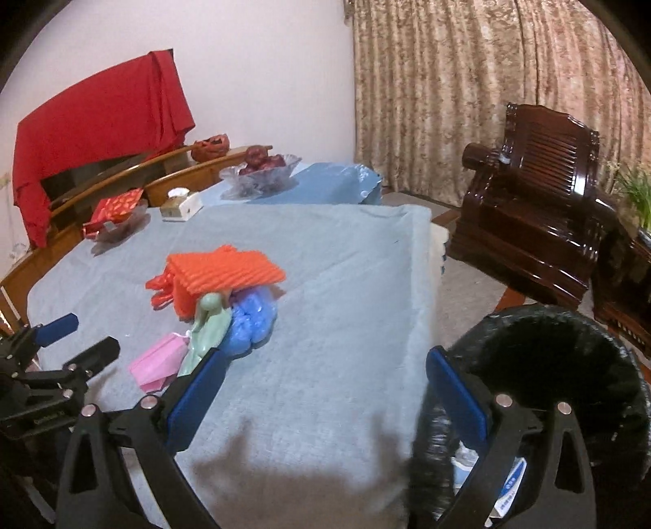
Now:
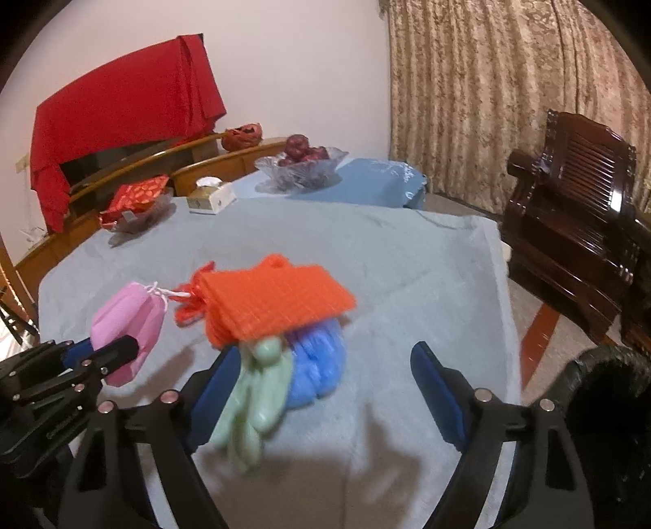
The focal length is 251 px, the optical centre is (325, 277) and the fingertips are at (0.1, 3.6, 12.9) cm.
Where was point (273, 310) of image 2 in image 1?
[216, 276]
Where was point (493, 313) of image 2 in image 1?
[406, 281]
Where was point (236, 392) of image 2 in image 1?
[192, 340]
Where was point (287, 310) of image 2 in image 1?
[227, 276]
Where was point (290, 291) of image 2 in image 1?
[232, 265]
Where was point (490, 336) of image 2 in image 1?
[402, 299]
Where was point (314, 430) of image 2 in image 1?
[250, 370]
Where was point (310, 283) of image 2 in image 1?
[248, 260]
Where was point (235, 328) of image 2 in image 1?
[186, 286]
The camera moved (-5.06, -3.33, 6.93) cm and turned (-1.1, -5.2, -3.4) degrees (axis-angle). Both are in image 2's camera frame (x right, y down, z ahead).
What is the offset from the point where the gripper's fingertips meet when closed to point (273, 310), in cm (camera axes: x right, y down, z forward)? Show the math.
In image 1: (216, 276)
Lens distortion: small
Without the rotation = (216, 276) rotated by (1.1, 5.2, 3.4) degrees = (242, 266)
Shift in y = 266 - 310 = -44 px
Pixels from centre = 266 - 277 = -11 px
Depth = (focal length * move down - pixels from centre * move ahead) / shift = (251 * (-3.33) - (-11) * 6.93) / (-44) = (-835.83 - (-76.23)) / (-44) = -759.6 / (-44) = 17.3 cm
Right of the camera: about -3.7 cm
Down from the camera: about 2.4 cm
From the fingertips = (right, down, depth) - fingertips = (-3.7, 2.4, 17.3) - (0.1, 3.6, 12.9) = (-3.8, -1.2, 4.4) cm
Would closing now pinch that exact spot? no
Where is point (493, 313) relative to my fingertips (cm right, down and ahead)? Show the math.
In image 1: (406, 281)
Lens distortion: too large to triangulate
Depth: about 21.5 cm
Right of the camera: about 17.3 cm
Down from the camera: about 3.7 cm
From the fingertips = (right, down, depth) - fingertips = (17.3, 3.7, 21.5) - (0.1, 3.6, 12.9) = (17.2, 0.1, 8.6) cm
Would closing now pinch that exact spot? no
